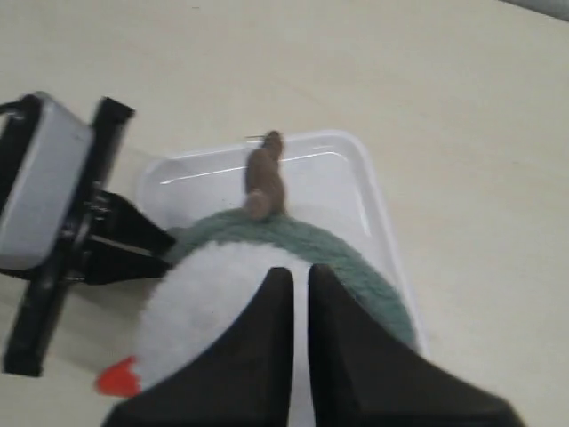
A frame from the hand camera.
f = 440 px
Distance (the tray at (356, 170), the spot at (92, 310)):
23.9 cm.
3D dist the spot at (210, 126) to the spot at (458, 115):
22.5 cm.
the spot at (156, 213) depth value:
35.9 cm.
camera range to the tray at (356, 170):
37.8 cm.
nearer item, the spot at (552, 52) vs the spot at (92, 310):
The spot at (92, 310).
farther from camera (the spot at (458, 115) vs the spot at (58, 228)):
The spot at (458, 115).
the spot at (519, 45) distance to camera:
42.8 cm.
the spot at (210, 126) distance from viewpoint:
38.3 cm.
